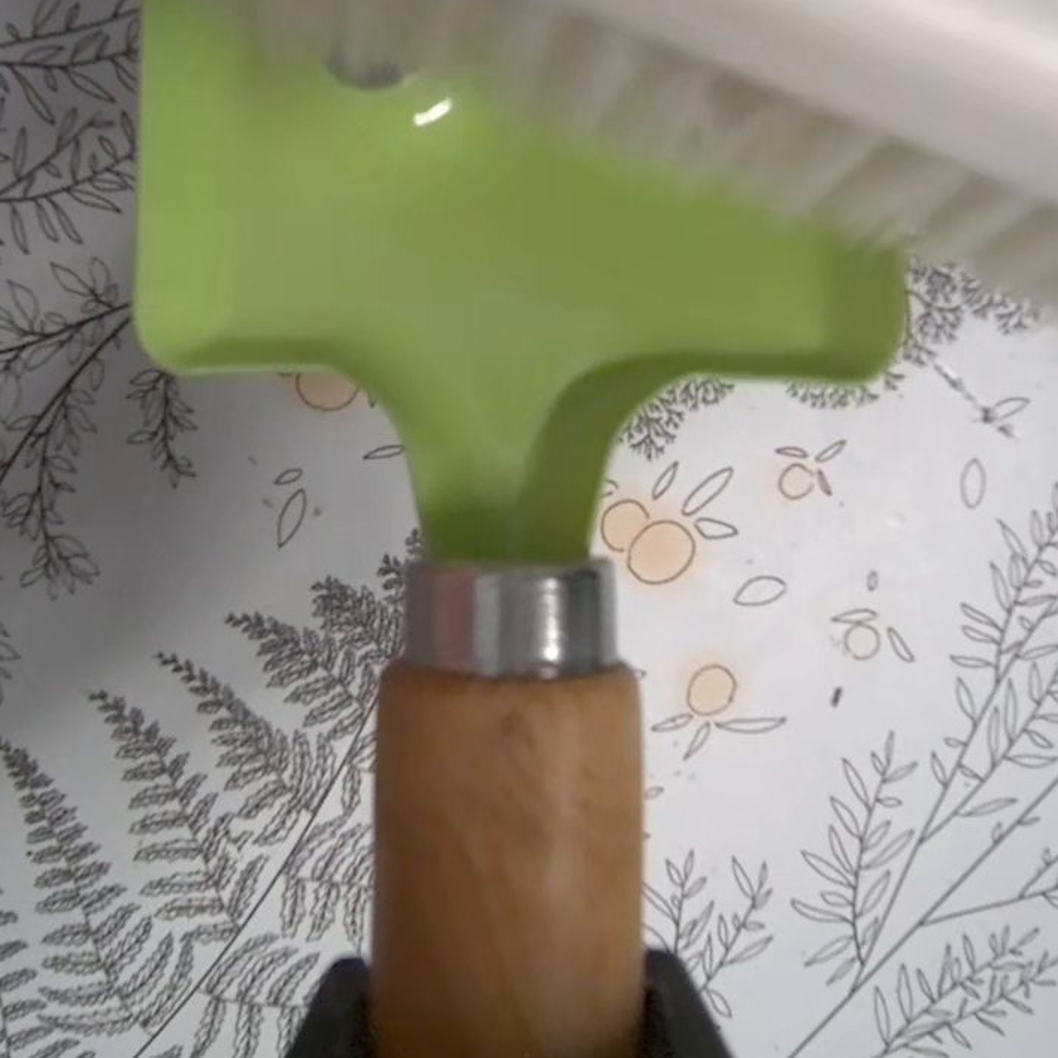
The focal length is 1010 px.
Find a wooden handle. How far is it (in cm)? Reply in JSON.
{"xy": [509, 766], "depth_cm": 7.3}
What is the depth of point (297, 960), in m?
0.173
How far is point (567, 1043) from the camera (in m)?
0.073
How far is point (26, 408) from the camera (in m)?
0.157
